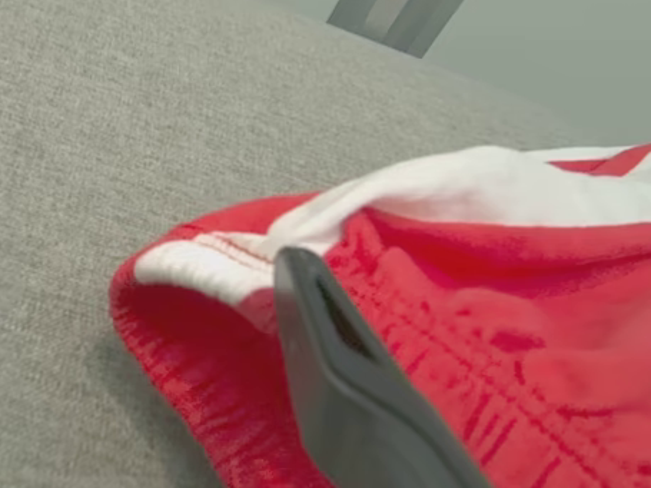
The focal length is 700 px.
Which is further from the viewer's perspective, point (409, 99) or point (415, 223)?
point (409, 99)

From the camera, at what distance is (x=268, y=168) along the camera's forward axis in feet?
0.691

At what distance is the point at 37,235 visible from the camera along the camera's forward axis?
14.9cm

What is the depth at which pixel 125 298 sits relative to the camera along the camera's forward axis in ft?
0.423

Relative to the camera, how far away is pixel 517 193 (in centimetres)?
16.5

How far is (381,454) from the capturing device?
7.9cm

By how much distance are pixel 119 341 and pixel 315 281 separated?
6.1 cm

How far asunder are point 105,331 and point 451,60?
602 millimetres

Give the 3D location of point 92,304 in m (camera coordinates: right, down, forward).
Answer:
(-0.049, 0.013, 0.144)

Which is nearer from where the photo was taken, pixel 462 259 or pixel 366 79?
pixel 462 259

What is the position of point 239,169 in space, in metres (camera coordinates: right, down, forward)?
(-0.024, -0.022, 0.204)

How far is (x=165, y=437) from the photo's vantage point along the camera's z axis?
13.4 centimetres

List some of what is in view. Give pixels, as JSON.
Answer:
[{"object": "shorts", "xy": [558, 368]}]

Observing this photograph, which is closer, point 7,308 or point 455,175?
point 7,308

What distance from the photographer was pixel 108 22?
23.2cm

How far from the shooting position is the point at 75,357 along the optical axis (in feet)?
0.441
